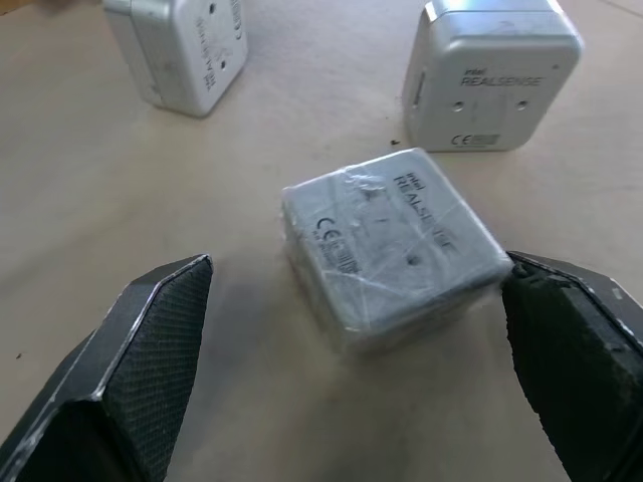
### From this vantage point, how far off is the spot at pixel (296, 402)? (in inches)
Looks like 3.6 inches.

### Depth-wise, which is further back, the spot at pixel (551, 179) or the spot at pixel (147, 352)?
The spot at pixel (551, 179) is further.

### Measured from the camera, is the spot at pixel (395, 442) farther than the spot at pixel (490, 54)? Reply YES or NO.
NO

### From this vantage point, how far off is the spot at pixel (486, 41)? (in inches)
Somewhere near 4.1 inches.

